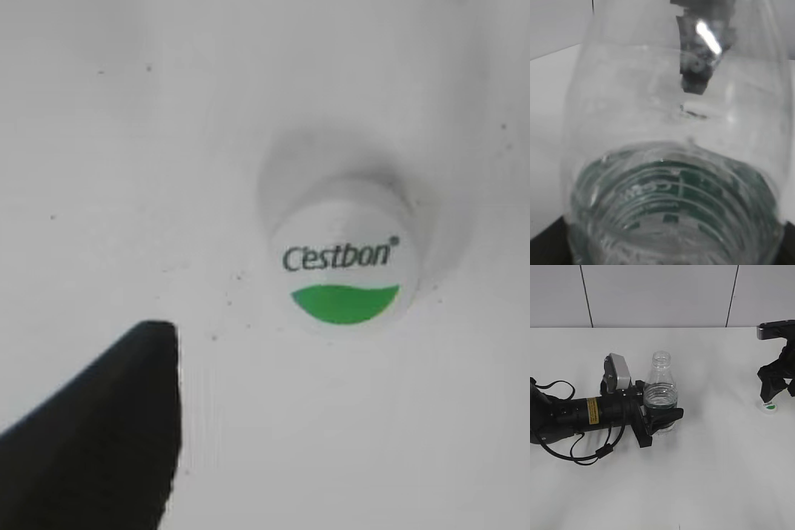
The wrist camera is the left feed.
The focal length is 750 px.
In the gripper's frame of reference, is the cap near x=341, y=266 up or down from the jaws' axis, and how much in inches?
up by 0.4 inches
Determine the axial distance between the fingertips and the cap near x=341, y=266. [inches]
0.6 inches
